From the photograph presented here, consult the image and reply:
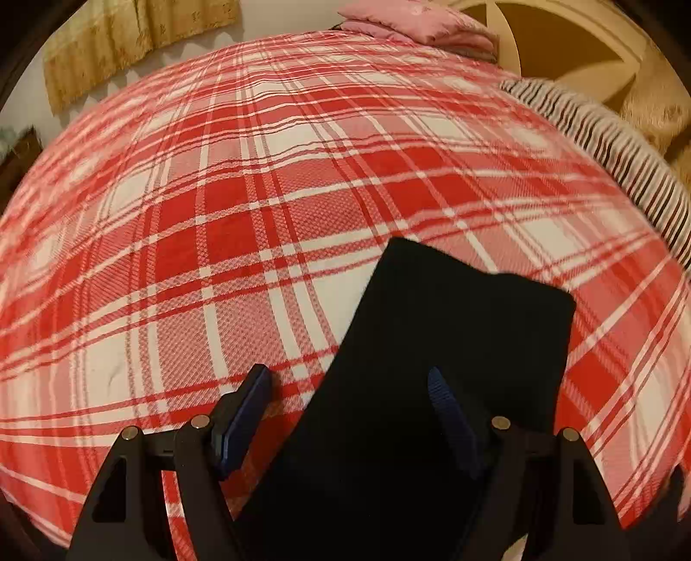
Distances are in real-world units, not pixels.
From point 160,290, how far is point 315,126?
18.9cm

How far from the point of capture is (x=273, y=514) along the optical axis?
0.257 feet

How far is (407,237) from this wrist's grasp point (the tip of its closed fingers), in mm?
82

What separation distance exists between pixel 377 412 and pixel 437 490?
46 millimetres

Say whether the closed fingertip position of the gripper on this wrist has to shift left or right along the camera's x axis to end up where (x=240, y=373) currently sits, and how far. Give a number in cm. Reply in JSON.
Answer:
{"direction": "left", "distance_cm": 5.1}

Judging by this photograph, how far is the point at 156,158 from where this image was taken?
0.19 metres

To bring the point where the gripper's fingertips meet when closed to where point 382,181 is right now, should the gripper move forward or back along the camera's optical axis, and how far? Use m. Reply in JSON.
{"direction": "forward", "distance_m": 0.043}

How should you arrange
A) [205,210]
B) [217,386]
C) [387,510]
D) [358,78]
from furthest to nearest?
1. [358,78]
2. [205,210]
3. [217,386]
4. [387,510]

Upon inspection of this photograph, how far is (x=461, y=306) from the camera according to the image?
128 mm

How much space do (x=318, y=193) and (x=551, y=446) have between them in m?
0.18

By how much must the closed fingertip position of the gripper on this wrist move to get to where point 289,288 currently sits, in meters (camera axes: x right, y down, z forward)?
(-0.030, -0.041, 0.003)

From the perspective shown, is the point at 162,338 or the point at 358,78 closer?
the point at 162,338

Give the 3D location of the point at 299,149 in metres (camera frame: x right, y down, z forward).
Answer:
(-0.039, -0.117, 0.186)

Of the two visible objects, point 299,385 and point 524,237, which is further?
point 524,237

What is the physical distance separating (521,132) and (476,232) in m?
0.25

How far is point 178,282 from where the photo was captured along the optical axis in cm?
13.0

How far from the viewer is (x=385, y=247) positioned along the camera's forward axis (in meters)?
0.15

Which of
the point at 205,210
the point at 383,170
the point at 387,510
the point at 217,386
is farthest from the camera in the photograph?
the point at 383,170

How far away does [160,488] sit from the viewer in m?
0.05

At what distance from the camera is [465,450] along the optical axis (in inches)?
2.62

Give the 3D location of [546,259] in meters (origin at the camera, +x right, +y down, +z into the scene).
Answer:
(0.143, -0.027, 0.151)

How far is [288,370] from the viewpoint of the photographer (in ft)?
0.38

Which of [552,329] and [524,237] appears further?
[524,237]

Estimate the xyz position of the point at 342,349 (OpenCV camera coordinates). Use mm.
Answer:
(-2, 23, 118)

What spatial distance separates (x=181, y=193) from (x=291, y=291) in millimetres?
128

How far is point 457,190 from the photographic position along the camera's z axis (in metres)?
0.17

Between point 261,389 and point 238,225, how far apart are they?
10.1cm
